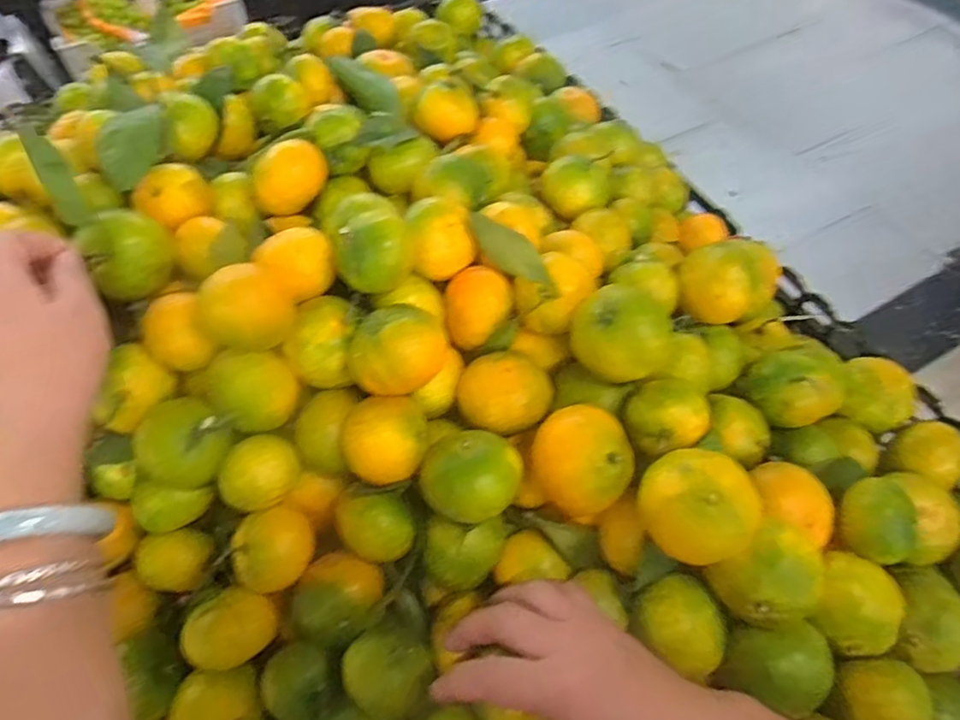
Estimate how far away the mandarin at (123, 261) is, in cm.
42.0
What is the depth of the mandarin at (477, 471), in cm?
38.9
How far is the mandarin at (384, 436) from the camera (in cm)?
39.8
